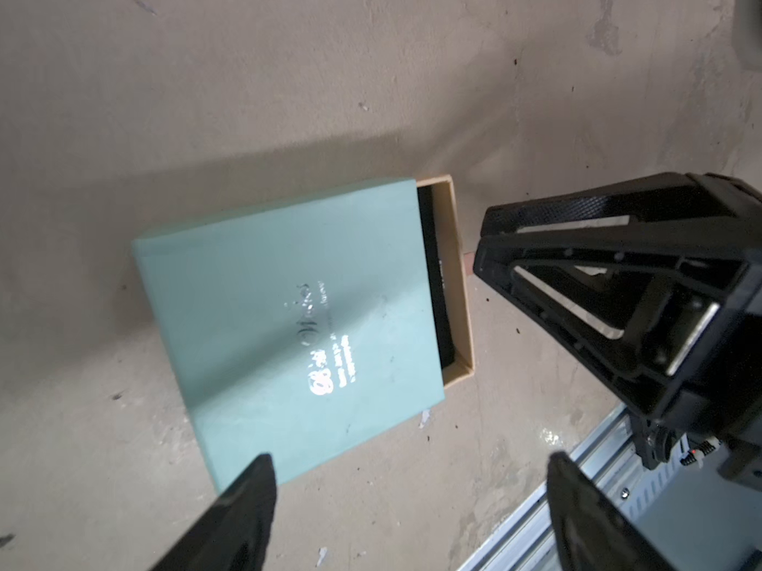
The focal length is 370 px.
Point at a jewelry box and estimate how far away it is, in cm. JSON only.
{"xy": [292, 328], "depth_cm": 12.2}
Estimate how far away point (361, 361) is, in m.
0.135
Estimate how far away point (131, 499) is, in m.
0.138
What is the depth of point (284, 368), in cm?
12.3
